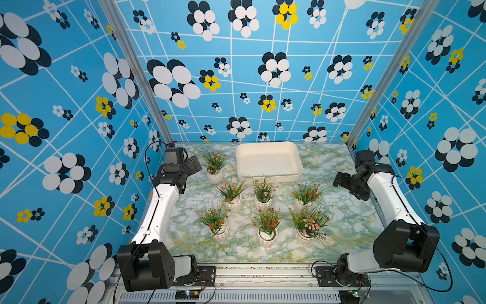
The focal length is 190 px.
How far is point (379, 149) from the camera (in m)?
0.997
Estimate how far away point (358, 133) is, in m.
1.159
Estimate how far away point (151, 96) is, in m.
0.974
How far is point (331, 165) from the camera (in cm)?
111.5
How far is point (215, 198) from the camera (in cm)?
98.2
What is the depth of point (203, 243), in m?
0.838
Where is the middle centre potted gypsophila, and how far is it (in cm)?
(263, 190), 85.9 cm
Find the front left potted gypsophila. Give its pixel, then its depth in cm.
(216, 219), 78.7 cm
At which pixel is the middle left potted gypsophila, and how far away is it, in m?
(231, 191), 0.850 m
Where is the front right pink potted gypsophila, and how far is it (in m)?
(309, 224), 0.734 m
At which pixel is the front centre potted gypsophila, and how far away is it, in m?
(268, 222), 0.744 m
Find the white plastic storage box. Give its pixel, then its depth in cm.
(281, 161), 115.1 cm
